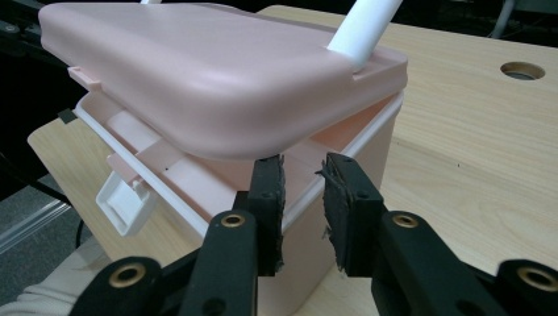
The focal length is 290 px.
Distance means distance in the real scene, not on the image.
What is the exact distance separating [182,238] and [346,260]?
0.784 ft

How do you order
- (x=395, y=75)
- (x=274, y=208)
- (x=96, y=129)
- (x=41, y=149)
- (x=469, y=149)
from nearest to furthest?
(x=274, y=208), (x=395, y=75), (x=96, y=129), (x=469, y=149), (x=41, y=149)

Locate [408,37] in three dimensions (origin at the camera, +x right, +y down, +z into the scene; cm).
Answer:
(23.1, -21.3, 50.4)

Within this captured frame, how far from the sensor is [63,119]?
468mm

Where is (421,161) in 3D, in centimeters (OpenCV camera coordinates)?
(15.5, 0.4, 30.8)

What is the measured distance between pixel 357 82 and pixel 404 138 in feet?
0.77

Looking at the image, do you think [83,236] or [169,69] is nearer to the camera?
[169,69]

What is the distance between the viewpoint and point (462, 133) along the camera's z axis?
32.8cm

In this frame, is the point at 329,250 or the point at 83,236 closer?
the point at 329,250

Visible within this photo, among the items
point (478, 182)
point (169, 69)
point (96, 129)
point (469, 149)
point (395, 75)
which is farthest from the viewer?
point (469, 149)

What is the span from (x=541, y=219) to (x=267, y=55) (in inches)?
11.20

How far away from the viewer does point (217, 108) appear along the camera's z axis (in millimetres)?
88

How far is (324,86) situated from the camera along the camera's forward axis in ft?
0.35

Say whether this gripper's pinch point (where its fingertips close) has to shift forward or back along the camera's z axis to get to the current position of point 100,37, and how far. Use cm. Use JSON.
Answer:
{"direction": "forward", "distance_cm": 3.5}

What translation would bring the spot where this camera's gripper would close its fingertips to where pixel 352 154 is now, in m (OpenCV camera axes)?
(0.029, -0.008, 0.034)

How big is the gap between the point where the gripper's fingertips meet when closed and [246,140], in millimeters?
31

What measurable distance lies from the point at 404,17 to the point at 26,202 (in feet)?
7.55

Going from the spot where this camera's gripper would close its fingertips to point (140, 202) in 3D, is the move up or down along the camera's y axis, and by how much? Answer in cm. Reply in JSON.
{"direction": "down", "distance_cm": 2.1}

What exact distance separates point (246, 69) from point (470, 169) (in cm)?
29.1

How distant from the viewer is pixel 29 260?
1.03 meters

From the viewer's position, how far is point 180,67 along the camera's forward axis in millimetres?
95

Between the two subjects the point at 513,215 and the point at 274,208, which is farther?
the point at 513,215

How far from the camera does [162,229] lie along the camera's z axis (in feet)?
0.95

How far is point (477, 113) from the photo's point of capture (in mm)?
346

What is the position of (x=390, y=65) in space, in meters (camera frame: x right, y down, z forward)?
(0.062, -0.051, 0.158)

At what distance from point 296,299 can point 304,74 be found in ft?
0.55

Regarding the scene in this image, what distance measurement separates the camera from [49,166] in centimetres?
38.7
